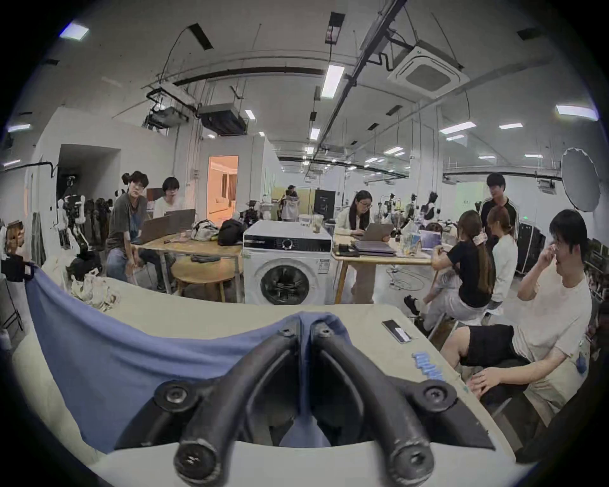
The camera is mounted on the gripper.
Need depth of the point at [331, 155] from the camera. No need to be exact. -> 7.5 metres
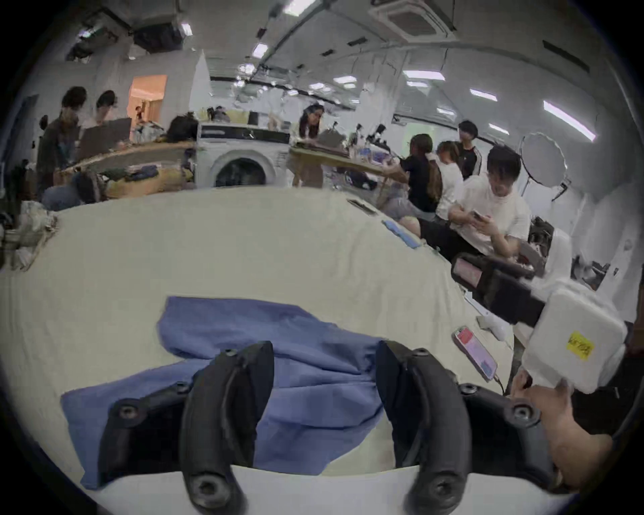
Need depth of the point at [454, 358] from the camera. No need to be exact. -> 0.3 metres
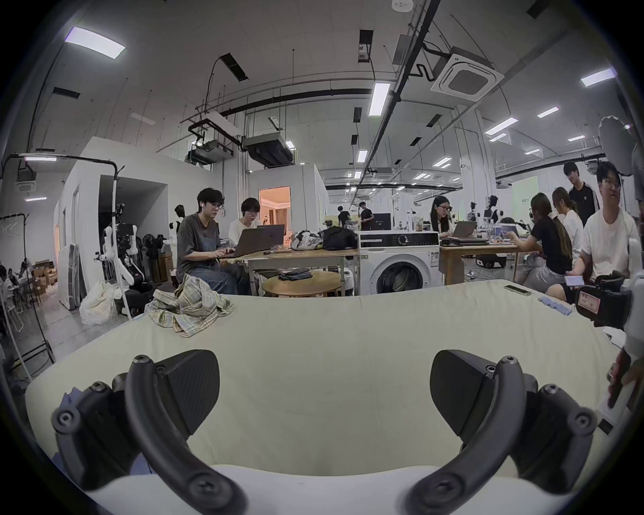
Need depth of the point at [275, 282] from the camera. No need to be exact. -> 1.7 metres
